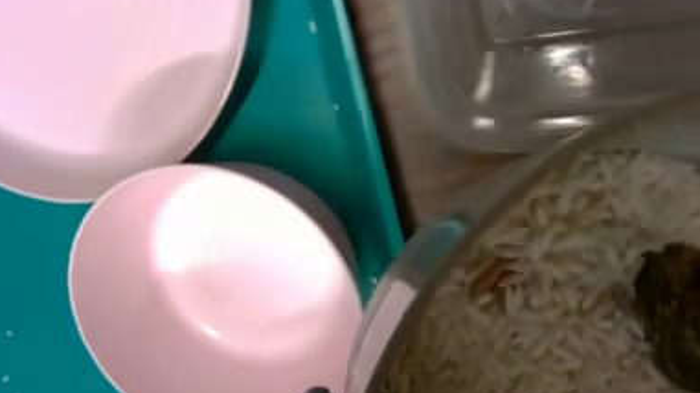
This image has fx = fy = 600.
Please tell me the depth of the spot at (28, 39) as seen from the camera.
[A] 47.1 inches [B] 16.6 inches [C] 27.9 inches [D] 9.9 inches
D
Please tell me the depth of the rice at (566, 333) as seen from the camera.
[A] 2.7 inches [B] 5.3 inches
B
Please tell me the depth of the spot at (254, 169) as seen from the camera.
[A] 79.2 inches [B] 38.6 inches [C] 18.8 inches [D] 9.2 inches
D
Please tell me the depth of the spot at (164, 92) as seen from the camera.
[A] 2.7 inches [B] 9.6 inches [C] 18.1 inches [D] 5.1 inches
B
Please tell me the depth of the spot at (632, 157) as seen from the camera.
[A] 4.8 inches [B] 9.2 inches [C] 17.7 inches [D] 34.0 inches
A
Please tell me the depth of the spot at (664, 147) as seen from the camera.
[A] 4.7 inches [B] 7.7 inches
A
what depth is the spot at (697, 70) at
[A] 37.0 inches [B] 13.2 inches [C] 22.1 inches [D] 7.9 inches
D
